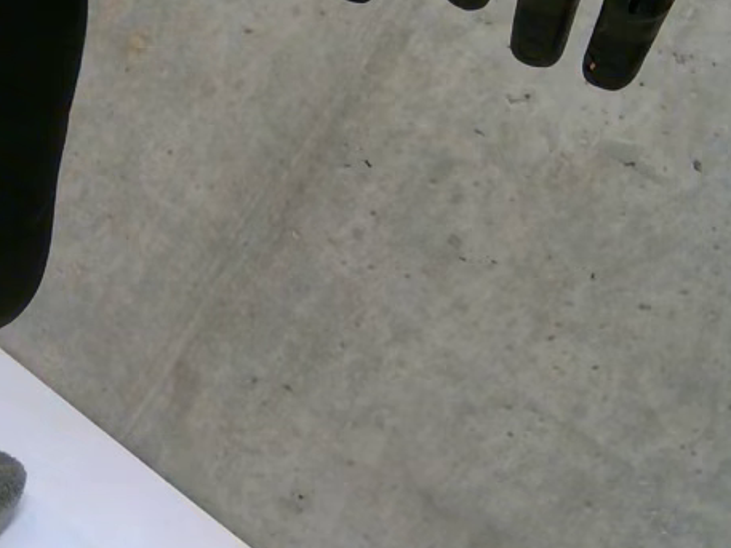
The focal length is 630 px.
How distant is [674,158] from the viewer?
645 millimetres

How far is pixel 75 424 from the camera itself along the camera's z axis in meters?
0.714

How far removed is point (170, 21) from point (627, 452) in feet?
2.305

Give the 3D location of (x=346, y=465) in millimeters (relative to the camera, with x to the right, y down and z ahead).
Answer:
(-21, 206, 687)

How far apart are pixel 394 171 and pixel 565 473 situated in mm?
359

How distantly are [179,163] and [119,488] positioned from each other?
0.366m

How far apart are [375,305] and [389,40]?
29.8cm

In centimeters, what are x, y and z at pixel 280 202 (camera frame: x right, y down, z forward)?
(-9.7, -8.2, 71.2)

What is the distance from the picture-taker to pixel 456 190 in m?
0.681

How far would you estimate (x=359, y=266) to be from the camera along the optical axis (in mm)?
695

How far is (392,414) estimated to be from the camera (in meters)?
0.681

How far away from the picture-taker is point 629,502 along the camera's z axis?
638 mm

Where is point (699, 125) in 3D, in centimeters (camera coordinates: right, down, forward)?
(33.7, -15.1, 64.2)

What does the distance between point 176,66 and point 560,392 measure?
0.571 meters

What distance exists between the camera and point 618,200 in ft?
2.143

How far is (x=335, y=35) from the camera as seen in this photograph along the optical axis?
2.332ft

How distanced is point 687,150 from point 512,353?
271mm

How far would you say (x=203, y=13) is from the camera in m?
0.738
